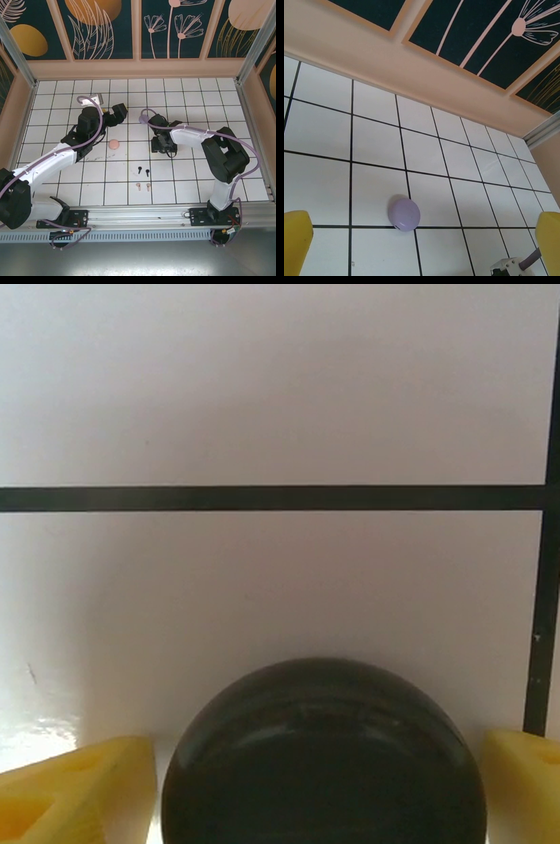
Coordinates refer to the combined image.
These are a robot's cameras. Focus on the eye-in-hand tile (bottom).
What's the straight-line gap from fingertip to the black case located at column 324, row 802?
Measured from the fingertips, the black case located at column 324, row 802 is 1.6 cm away.
